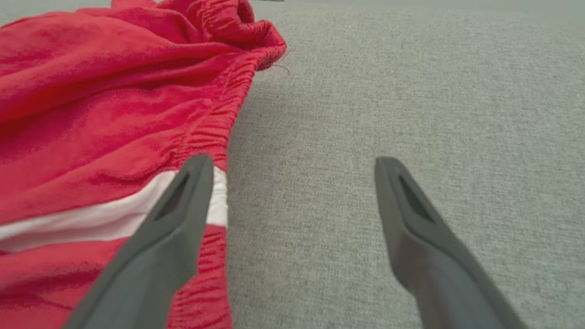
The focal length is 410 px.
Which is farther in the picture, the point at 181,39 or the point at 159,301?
the point at 181,39

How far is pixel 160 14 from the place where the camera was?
0.184m

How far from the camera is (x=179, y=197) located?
0.307 ft

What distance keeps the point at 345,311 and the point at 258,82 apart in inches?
5.81

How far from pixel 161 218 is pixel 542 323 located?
13.8 centimetres

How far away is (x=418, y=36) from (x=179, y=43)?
0.183m

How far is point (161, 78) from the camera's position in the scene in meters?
0.179

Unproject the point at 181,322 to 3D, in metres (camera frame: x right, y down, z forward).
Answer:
(-0.032, 0.046, 0.122)

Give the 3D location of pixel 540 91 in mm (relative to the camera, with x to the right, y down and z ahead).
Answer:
(147, -43, 243)

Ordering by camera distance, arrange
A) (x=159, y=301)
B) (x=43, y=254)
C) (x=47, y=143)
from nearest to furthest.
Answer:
(x=159, y=301)
(x=43, y=254)
(x=47, y=143)

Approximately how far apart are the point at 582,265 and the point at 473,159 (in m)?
0.062

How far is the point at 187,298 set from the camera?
12.3 cm

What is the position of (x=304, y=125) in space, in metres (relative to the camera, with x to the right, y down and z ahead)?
(0.007, -0.021, 0.221)

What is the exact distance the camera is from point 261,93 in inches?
9.55

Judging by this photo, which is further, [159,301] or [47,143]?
[47,143]

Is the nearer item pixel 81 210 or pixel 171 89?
pixel 81 210

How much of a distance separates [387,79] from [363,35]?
2.51 inches

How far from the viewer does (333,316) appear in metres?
0.151

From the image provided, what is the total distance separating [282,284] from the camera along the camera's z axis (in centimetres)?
16.0

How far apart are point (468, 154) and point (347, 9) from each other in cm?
19.0

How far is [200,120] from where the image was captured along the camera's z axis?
0.524 feet

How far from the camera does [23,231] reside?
0.136 metres

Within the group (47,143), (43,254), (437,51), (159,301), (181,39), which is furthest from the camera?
(437,51)
